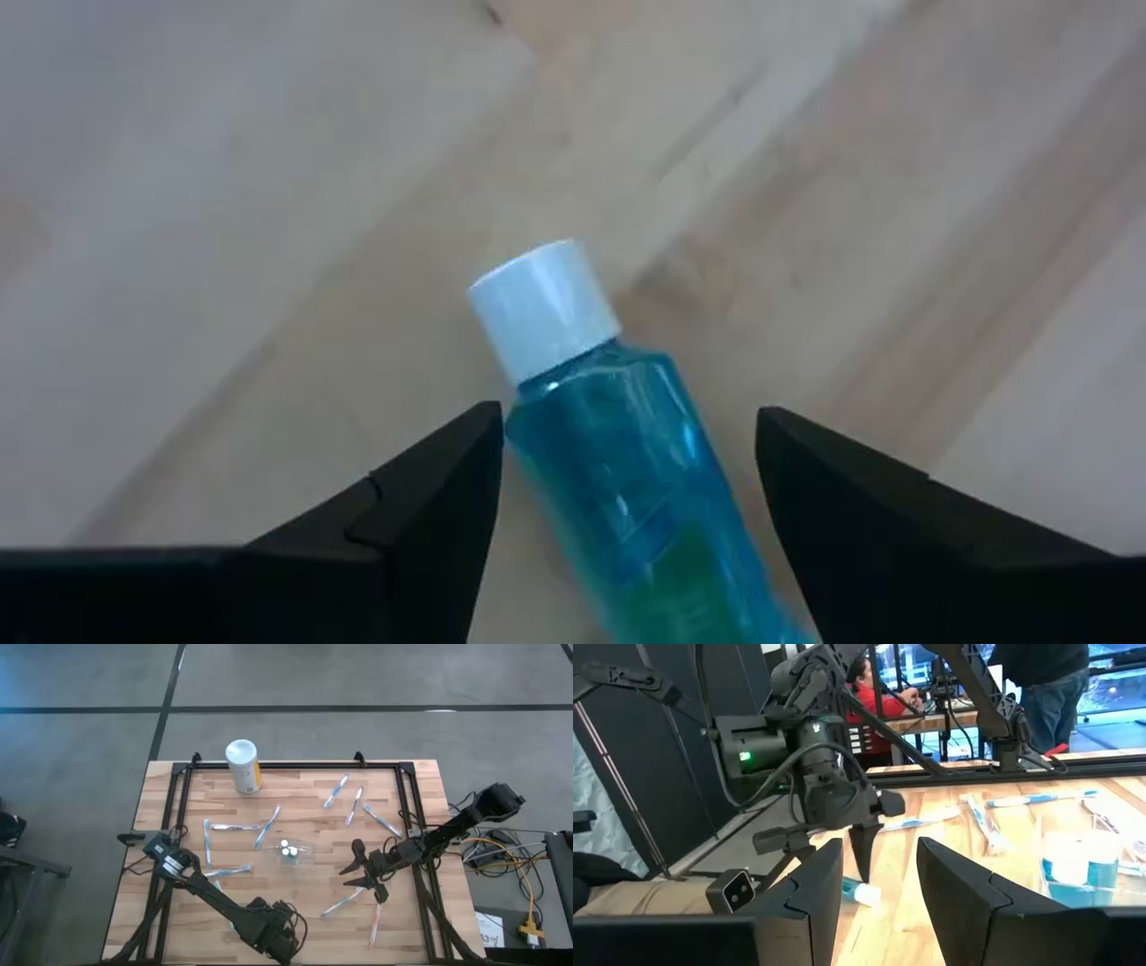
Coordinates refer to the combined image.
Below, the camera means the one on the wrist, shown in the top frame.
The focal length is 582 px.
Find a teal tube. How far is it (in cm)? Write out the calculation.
Position in the image: (616, 454)
Opposite edges: (545, 510), (703, 430)
Span in pixels = √((703 − 545)² + (510 − 430)²) = 177 px
True span ≈ 3.4 cm
Distance = focal length × true span / span in pixels = 582 × 3.4 / 177 = 11.2 cm
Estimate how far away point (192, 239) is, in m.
0.115
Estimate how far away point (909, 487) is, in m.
0.072
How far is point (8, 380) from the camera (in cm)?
11.3
